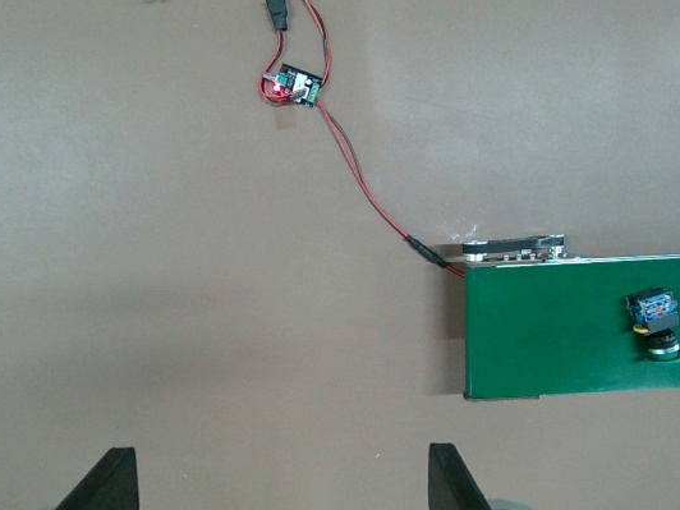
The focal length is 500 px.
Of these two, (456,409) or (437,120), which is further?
(456,409)

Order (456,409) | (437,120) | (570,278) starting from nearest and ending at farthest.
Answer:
1. (570,278)
2. (437,120)
3. (456,409)

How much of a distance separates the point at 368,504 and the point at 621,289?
1.329 feet

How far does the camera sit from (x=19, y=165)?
56.6 cm

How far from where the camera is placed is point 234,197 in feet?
1.914

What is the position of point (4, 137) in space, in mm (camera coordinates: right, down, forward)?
(-393, -138, 562)

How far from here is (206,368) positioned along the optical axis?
0.607m

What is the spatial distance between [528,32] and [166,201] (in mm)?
460

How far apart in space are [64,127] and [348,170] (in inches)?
13.18

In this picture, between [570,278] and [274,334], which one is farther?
[274,334]

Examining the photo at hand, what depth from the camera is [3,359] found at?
0.592 meters

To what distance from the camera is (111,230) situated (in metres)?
0.581

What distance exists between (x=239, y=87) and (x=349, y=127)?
5.28 inches

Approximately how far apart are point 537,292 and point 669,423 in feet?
0.956

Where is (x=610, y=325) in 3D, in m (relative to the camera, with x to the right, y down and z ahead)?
(0.296, 0.077, 0.552)

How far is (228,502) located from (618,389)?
1.618 ft

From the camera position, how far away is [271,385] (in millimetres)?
613

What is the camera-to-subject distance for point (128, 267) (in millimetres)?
587

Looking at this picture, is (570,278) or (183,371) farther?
(183,371)

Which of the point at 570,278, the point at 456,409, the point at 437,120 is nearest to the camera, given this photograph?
the point at 570,278

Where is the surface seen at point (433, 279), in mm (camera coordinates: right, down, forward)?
(113, 30, 607)

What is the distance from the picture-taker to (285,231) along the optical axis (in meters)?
0.591

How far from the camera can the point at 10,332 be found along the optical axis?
0.589m
